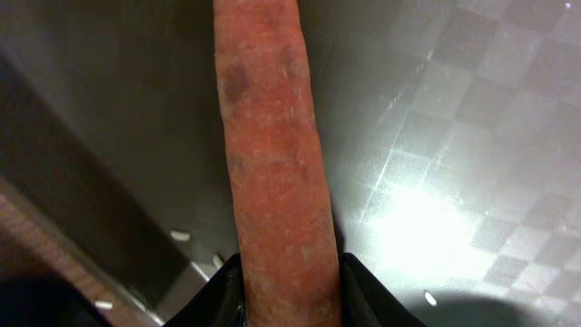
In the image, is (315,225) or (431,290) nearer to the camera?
(315,225)

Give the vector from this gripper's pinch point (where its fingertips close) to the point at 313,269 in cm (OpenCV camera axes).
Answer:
(0.6, -0.8, -2.4)

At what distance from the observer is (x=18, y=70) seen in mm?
72

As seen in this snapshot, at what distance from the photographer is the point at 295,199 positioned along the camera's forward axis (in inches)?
2.71

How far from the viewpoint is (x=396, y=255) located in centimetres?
9.7

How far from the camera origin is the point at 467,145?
0.082 metres

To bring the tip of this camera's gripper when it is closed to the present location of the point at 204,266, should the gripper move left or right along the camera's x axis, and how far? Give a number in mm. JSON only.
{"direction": "left", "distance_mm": 29}

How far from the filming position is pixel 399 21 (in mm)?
69

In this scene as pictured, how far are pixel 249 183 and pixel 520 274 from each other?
0.100 meters

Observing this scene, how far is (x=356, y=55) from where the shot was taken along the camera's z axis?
0.072 meters

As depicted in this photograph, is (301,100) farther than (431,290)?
No

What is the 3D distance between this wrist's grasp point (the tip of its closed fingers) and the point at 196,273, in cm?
3.2

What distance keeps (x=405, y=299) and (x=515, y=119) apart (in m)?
0.069

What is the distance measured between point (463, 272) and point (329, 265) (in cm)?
5.7

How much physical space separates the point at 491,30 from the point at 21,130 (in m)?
0.122

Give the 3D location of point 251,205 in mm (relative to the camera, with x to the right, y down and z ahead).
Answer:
(-10, 10, 70)

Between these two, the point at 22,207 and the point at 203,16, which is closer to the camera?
the point at 203,16

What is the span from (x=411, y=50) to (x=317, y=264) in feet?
0.187

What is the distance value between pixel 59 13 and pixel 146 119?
0.030m

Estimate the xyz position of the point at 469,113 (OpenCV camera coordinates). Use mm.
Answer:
(47, -14, 78)

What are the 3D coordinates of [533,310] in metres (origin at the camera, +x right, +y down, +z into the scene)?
(0.089, 0.054, 0.108)

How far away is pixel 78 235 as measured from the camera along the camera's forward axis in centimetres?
9.4

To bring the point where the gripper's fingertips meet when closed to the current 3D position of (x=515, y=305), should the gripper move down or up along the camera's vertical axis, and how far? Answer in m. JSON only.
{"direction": "down", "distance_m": 0.018}

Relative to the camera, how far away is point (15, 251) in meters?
0.098

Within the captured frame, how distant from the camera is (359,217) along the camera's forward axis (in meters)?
0.091
